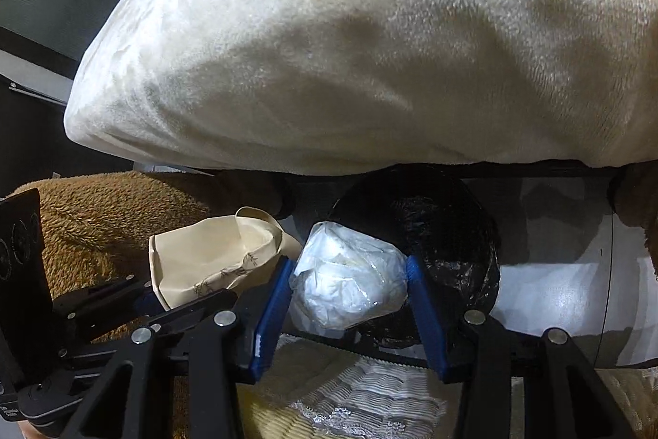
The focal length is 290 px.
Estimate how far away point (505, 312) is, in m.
0.406
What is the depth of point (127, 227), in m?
0.256
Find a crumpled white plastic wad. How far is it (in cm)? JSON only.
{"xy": [345, 280], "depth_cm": 9.4}
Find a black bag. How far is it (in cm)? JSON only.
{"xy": [440, 236], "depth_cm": 45.1}
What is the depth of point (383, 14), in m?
0.083
